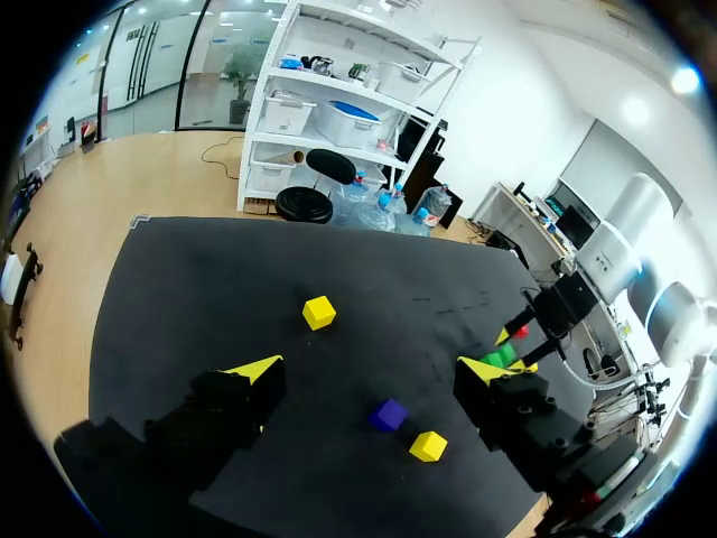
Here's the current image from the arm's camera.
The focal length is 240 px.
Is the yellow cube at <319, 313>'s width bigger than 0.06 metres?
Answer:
no
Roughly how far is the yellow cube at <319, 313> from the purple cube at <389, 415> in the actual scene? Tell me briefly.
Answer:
It's about 0.151 metres.
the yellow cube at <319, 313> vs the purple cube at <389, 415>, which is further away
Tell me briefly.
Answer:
The more distant is the yellow cube.
